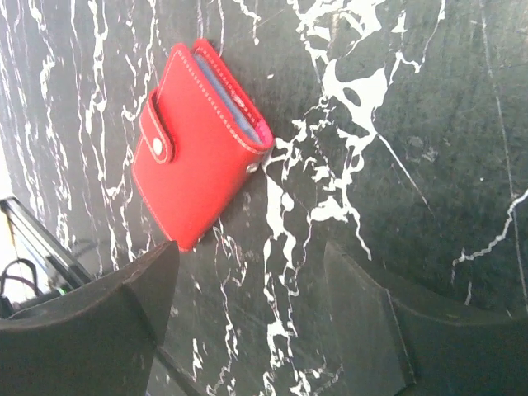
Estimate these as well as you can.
**Question:** How far forward of the tool tip is the wallet at (207, 139), along the tool axis? Reply in plain English.
**Answer:** About 58 mm.

**Question:** Need the left-right offset of the wallet at (207, 139) wrt the fingertips. Reply in plain English.
**Answer:** Approximately 22 mm to the left.

